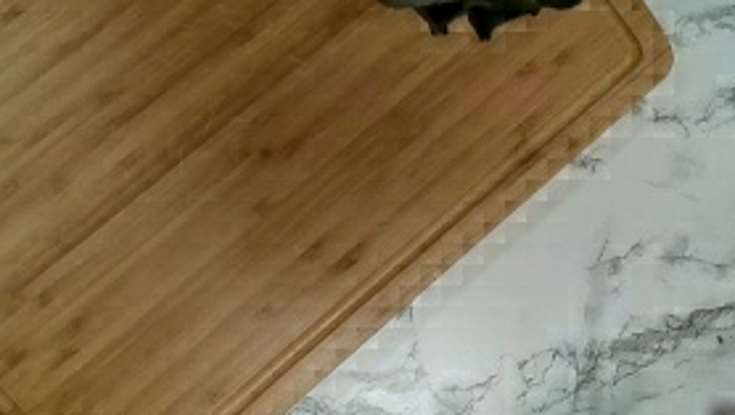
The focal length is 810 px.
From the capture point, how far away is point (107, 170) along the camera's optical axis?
427mm

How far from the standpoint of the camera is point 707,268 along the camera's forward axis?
17.52 inches

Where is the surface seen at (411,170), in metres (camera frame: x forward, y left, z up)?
(0.432, -0.023, 0.020)

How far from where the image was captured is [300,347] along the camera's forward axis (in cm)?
41.7

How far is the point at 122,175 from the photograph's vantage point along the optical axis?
0.427m

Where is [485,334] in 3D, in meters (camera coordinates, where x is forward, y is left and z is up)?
(0.433, -0.061, -0.066)

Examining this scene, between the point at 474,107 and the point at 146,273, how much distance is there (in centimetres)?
19.4

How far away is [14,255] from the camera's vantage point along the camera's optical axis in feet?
1.376

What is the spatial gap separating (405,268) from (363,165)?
0.191 ft

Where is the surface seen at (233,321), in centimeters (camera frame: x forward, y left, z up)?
(41.7, 6.8, -5.8)

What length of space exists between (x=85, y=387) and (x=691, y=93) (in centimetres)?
35.9

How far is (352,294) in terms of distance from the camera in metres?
0.422

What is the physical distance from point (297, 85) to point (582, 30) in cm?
15.8

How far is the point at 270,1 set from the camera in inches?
17.53

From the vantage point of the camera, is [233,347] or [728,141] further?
[728,141]

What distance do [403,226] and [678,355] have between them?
0.156 meters

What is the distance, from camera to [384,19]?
44.5 cm

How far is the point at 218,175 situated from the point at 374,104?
9.2 centimetres

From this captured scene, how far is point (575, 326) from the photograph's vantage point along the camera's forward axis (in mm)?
436
